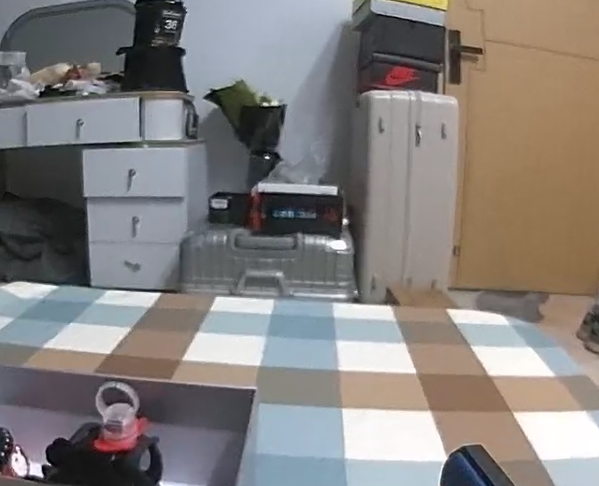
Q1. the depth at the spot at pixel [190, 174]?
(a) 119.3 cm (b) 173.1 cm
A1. b

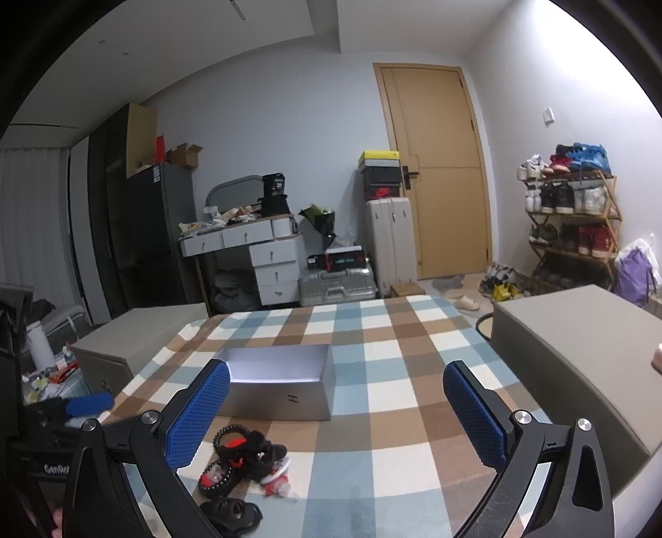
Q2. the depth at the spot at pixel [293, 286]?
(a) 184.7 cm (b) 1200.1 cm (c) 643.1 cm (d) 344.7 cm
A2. a

